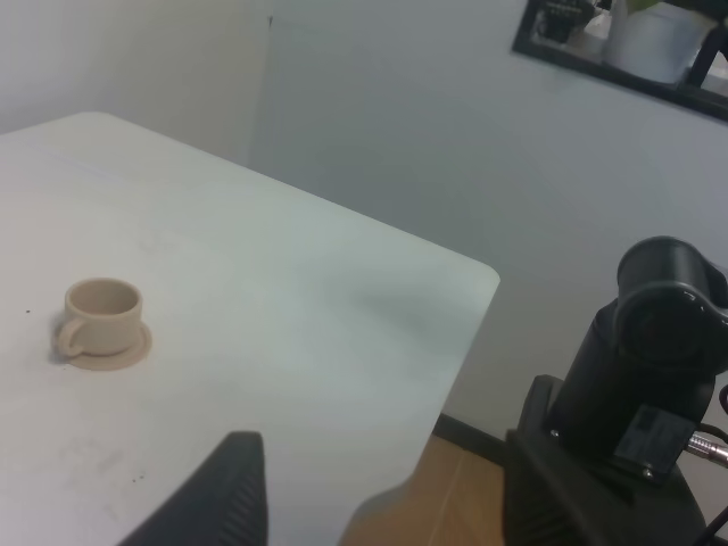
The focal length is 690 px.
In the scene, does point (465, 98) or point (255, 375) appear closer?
point (255, 375)

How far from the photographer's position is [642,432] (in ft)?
1.441

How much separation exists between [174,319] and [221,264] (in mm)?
99

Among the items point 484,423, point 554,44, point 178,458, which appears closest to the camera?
point 178,458

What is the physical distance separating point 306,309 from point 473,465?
3.248ft

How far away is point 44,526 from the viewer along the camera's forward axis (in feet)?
1.243

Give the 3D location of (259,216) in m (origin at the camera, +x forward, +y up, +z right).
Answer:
(0.742, 0.058, -0.110)

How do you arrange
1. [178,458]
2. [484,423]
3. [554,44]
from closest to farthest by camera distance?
[178,458]
[554,44]
[484,423]

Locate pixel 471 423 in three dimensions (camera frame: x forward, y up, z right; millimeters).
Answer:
(1429, -316, 224)

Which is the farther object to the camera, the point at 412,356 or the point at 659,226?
the point at 659,226

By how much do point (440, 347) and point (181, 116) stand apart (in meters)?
0.612

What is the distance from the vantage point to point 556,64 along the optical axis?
1.044m

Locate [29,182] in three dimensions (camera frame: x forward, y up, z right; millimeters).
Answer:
(676, 85, -322)

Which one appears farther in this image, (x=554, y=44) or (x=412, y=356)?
(x=554, y=44)

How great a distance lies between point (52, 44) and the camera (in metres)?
0.770

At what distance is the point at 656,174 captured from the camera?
3.517 feet

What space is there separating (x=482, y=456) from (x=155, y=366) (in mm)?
1123

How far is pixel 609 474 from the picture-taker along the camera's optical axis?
44.7 cm

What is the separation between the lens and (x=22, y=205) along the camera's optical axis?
64.1cm

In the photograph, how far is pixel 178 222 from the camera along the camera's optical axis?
68.9 cm

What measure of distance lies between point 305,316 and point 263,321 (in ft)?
0.133

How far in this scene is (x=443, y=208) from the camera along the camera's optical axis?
1210 millimetres

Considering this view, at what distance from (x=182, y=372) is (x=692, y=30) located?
0.859 m
